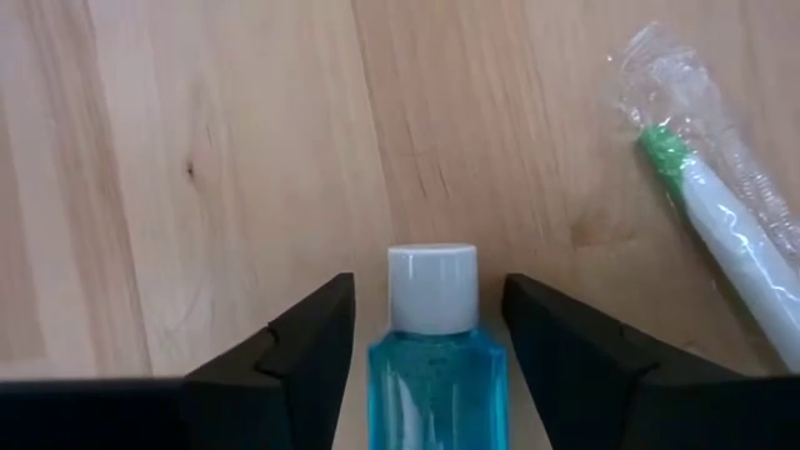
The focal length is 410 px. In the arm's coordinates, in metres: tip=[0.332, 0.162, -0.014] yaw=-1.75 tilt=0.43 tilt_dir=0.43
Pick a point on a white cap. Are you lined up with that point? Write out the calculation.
White cap: at (431, 269)
Spot straight below the gripper: (437, 290)
Error right in the picture ≈ 0.002 m
Error up in the picture ≈ 0.007 m
Picture right, in the arm's axes = (cos(yaw), sin(yaw)) = (cos(-1.75), sin(-1.75)) = (-0.178, -0.984)
Picture up, in the arm's axes = (-sin(yaw), cos(yaw)) = (0.984, -0.178)
Move = error right * picture right + error up * picture up = 0.002 * (-0.178, -0.984) + 0.007 * (0.984, -0.178) = (0.007, -0.003) m
Target = tip + move = (0.332, 0.162) + (0.007, -0.003) = (0.339, 0.159) m
Distance to move = sqrt(0.007^2 + (-0.003)^2) = 0.008 m
Lined up (within 0.02 m)? 0.008 < 0.02, so yes
